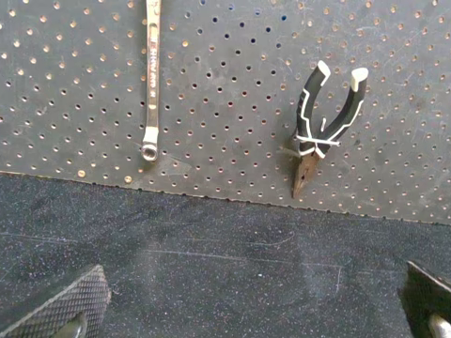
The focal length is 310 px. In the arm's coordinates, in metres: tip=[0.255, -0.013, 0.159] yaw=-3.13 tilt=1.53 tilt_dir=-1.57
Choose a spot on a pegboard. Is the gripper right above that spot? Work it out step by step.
Pegboard: pixel (442, 159)
Spot straight below the gripper: below the picture
Error right in the picture ~ 0.233 m
Error up in the picture ~ 0.271 m
Picture right, in the arm's axes = (cos(yaw), sin(yaw)) = (cos(-3.13), sin(-3.13)) = (-1.000, -0.012)
Picture up, in the arm's axes = (-sin(yaw), cos(yaw)) = (0.012, -1.000)
Move = error right * picture right + error up * picture up = 0.233 * (-1.000, -0.012) + 0.271 * (0.012, -1.000) = (-0.230, -0.274) m
Goal = tip + move = (0.255, -0.013) + (-0.230, -0.274) = (0.025, -0.287) m
Length of the move = sqrt((-0.230)**2 + (-0.274)**2) = 0.358 m
Lined up (within 0.02 m)? 0.358 >= 0.02, so no
